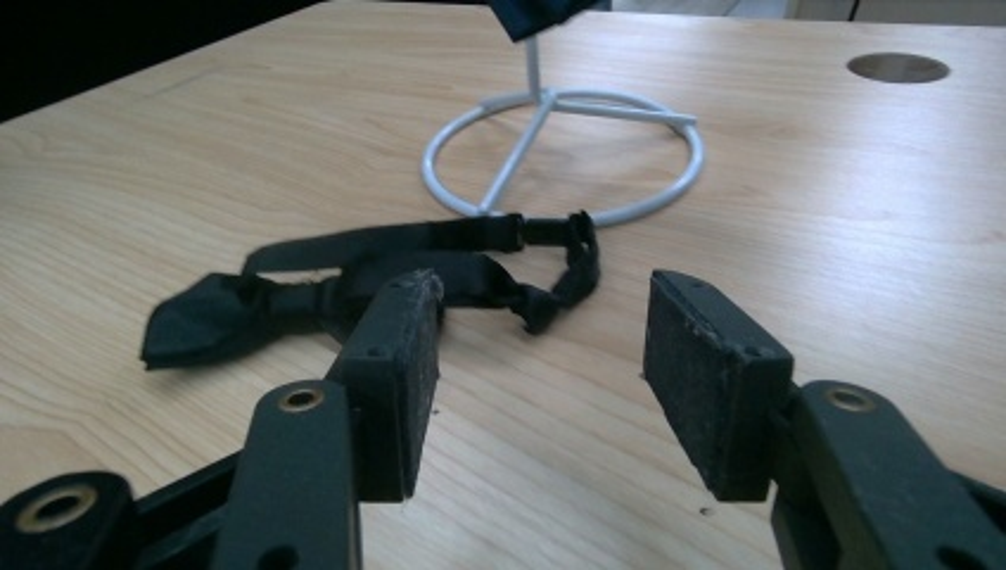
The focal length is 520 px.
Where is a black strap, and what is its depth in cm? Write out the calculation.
Position in the image: (236, 312)
Opposite edges: (158, 307), (599, 267)
Apparent size = sqrt((599 - 158)**2 + (307 - 267)**2) = 443 px
Actual size ~ 14.9 cm
Distance from the camera = focal length * actual size / apparent size = 520 * 14.9 / 443 = 17.5 cm
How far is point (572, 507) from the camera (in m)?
0.13
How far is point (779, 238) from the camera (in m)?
0.19
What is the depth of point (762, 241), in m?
0.19
